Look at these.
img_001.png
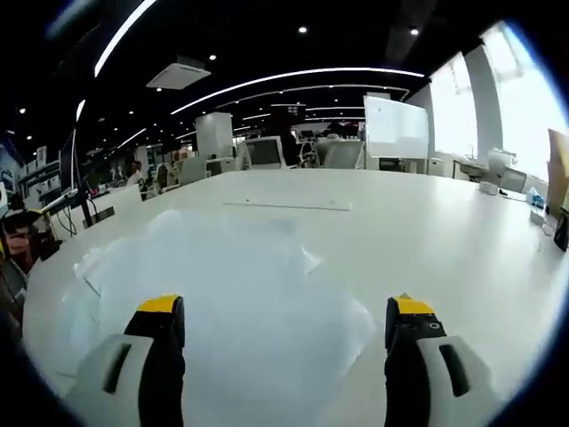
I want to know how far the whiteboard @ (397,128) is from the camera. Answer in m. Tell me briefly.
Roughly 1.48 metres.
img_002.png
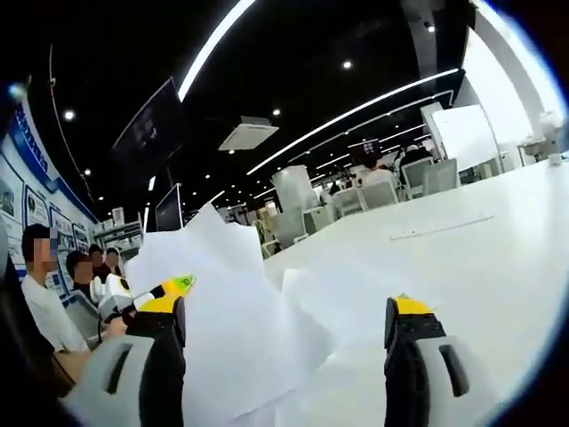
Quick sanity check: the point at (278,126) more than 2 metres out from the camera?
yes
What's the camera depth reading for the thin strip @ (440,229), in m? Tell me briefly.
About 0.33 metres from the camera.
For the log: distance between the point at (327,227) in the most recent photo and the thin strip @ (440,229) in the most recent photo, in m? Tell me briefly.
Somewhere around 0.67 metres.
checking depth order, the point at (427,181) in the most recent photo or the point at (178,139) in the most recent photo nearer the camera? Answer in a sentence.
It's the point at (178,139) in the most recent photo.
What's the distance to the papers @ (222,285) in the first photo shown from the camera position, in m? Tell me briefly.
Looks like 0.17 metres.
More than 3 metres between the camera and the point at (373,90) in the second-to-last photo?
yes
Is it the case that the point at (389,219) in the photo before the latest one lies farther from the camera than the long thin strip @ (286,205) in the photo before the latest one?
no
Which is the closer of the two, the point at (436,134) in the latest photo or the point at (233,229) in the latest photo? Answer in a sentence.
The closer one is the point at (233,229) in the latest photo.
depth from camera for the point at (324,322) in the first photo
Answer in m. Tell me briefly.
0.12 metres, roughly.
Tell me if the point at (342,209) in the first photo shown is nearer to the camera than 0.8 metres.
yes
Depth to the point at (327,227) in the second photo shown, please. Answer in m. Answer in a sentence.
The camera is 0.98 metres from the point at (327,227) in the second photo shown.
